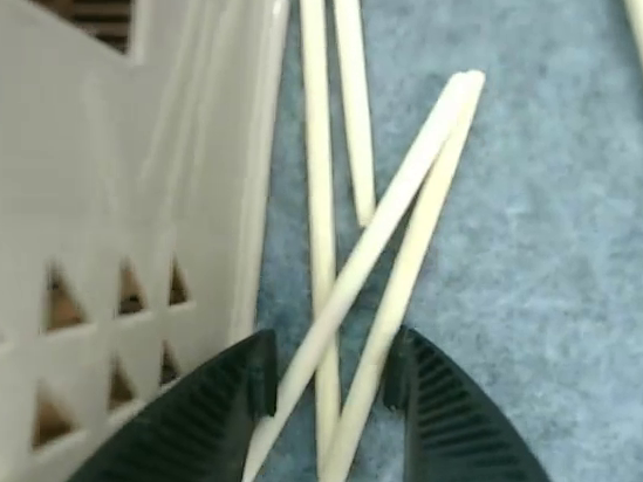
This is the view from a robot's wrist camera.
the spot at <355, 253> depth from viewpoint ... 5.5 in.
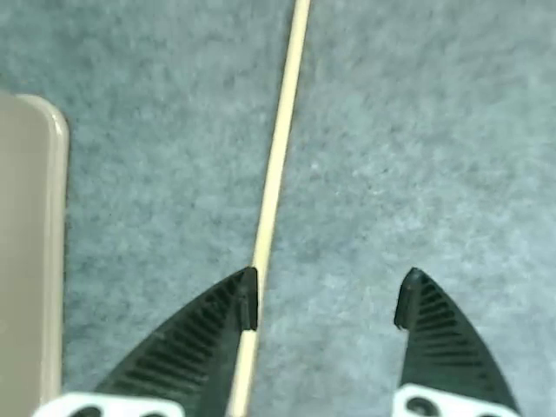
the spot at <182, 14> depth from viewpoint ... 6.7 in.
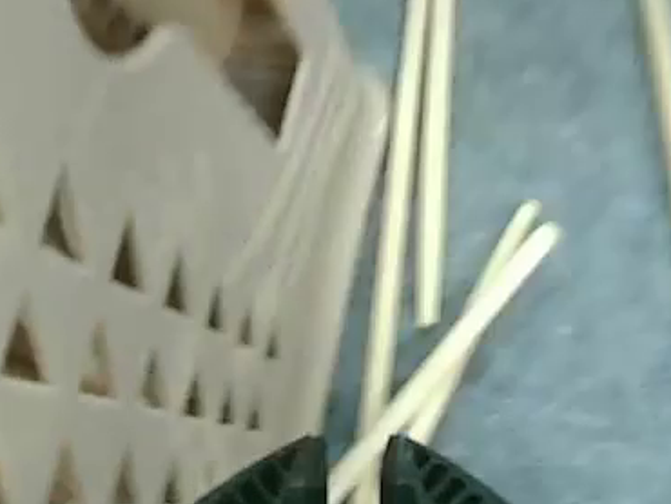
the spot at <410, 365> depth from viewpoint ... 8.1 in.
